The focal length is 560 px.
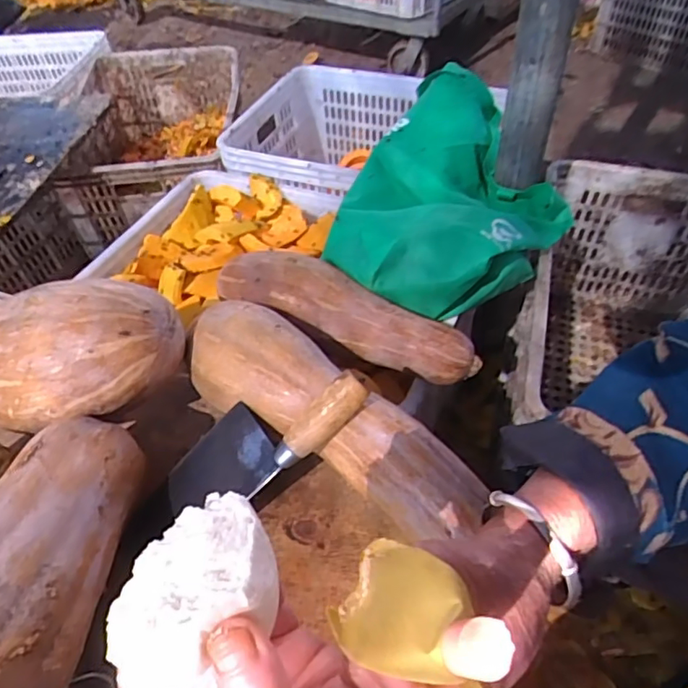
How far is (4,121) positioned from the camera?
1083 millimetres

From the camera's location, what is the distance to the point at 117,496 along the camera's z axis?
0.461 meters

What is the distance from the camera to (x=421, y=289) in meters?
0.620

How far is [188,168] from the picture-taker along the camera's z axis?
104.7cm

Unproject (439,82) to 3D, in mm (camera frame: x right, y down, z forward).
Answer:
(135, -371, 791)

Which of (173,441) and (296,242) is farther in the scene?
(296,242)

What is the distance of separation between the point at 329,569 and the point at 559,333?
690 mm

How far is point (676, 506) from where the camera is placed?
0.323 metres

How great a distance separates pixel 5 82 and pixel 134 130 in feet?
1.356

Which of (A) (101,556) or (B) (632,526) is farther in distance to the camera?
(A) (101,556)

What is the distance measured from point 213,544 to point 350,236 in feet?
1.545

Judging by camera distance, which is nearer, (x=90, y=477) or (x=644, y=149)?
(x=90, y=477)

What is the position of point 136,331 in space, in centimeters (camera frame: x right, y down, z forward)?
(-18.4, -1.1, 49.5)

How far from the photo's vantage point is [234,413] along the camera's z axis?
51.3cm

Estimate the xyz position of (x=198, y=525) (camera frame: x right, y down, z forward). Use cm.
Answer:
(-5.8, 7.3, 22.3)

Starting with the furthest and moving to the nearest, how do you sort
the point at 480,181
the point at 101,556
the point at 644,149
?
the point at 644,149 → the point at 480,181 → the point at 101,556

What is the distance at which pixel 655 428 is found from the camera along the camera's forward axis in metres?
0.322

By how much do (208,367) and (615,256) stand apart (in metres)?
0.777

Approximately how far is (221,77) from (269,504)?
1246 millimetres

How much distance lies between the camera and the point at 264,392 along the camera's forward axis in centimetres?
50.7

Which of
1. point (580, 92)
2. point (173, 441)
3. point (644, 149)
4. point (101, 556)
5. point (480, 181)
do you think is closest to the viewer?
point (101, 556)

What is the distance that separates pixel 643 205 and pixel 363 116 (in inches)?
24.44

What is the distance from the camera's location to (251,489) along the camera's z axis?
1.566ft
